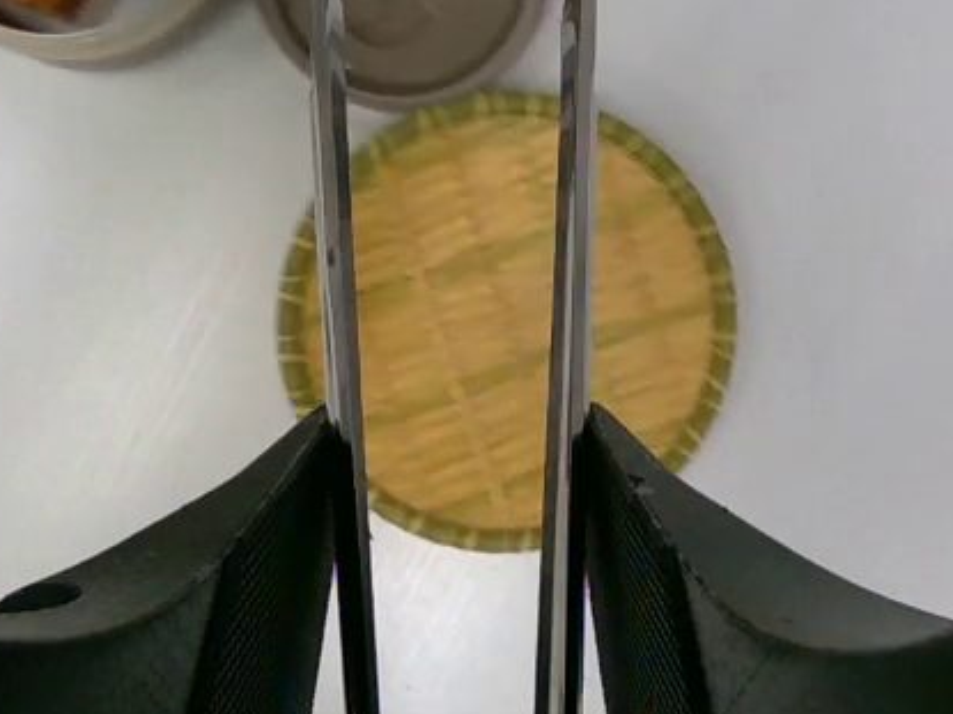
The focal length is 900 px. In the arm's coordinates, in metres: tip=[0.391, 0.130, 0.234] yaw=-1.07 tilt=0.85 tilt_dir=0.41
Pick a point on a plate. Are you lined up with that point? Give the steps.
Plate: pixel (664, 290)
Going straight down, the gripper lands at: (408, 334)
Gap right in the image ~ 0.101 m
Gap up in the image ~ 0.019 m
Image right, in the arm's axes = (cos(yaw), sin(yaw)) = (cos(-1.07), sin(-1.07)) = (0.480, -0.877)
Image up, in the arm's axes = (-sin(yaw), cos(yaw)) = (0.877, 0.480)
Move = gap right * image right + gap up * image up = 0.101 * (0.480, -0.877) + 0.019 * (0.877, 0.480) = (0.065, -0.079) m
Goal = tip + move = (0.391, 0.130) + (0.065, -0.079) = (0.456, 0.051) m
Distance to move = sqrt(0.065**2 + (-0.079)**2) = 0.102 m
Lined up (within 0.02 m)? 0.102 >= 0.02, so no
